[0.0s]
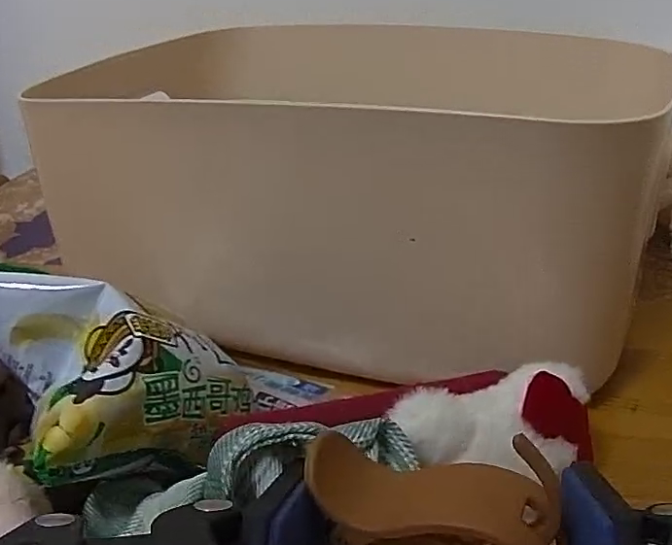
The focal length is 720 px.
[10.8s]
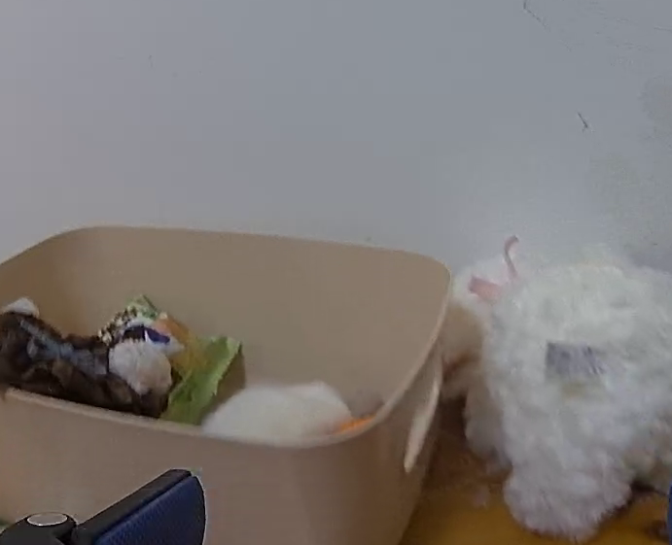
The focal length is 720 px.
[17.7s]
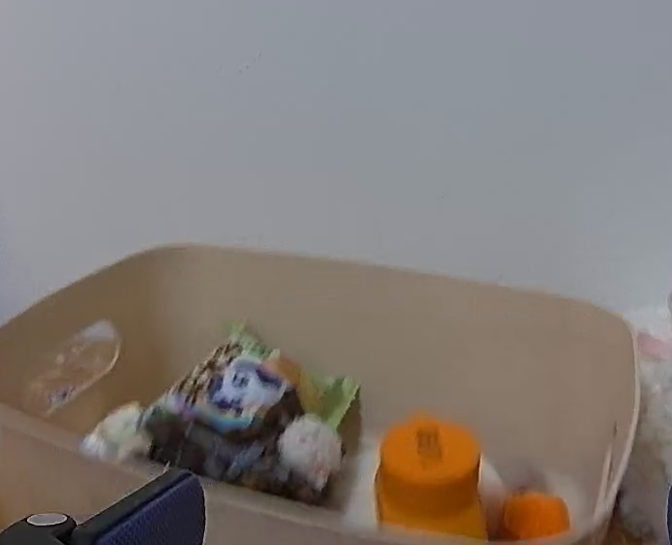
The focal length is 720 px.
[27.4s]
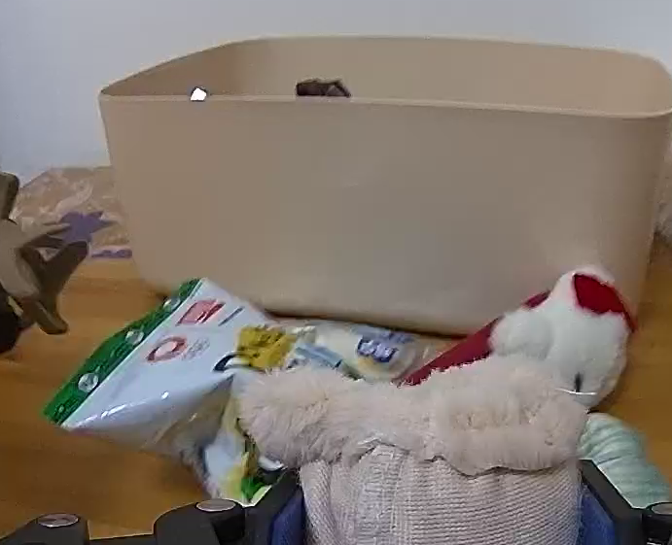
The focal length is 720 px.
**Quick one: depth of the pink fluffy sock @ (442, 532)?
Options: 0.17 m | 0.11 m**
0.11 m

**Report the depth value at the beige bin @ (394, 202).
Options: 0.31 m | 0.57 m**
0.31 m

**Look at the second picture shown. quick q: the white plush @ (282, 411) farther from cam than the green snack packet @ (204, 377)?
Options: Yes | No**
No

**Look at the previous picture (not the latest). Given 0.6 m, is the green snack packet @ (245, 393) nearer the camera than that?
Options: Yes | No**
Yes

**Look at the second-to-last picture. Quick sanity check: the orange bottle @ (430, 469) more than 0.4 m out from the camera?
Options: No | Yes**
No

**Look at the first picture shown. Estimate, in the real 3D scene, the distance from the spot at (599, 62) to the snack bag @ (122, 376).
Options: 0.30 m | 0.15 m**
0.30 m

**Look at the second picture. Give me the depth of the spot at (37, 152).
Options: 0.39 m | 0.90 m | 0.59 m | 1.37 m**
0.59 m

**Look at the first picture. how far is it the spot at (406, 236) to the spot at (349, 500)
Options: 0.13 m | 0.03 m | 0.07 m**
0.13 m

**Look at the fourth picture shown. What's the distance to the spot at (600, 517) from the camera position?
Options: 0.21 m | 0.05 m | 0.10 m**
0.10 m

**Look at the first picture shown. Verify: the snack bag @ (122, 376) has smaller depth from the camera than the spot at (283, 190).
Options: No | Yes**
Yes

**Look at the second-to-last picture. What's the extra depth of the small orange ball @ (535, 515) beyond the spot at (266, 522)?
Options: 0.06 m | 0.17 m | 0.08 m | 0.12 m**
0.08 m

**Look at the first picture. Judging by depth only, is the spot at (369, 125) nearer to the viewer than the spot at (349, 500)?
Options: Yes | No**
No

